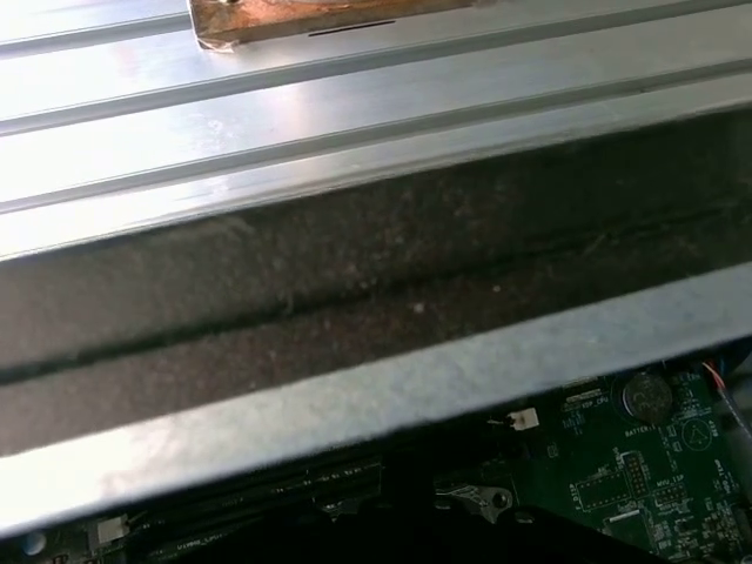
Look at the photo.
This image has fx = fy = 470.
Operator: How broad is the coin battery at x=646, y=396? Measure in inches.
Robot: 0.8
